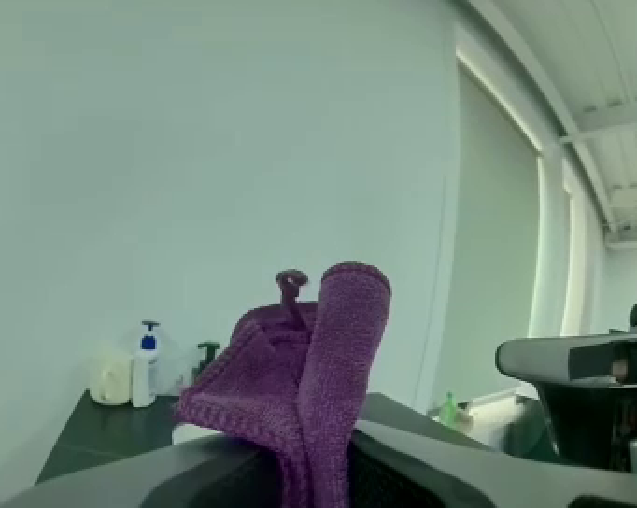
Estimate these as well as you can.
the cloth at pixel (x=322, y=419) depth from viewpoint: 0.078 metres.
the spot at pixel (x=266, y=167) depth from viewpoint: 0.716 metres.
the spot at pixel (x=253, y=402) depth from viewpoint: 0.081 metres.
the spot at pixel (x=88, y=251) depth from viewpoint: 0.498 metres.
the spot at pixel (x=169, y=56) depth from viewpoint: 0.594 metres.
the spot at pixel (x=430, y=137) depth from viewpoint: 1.060 metres.
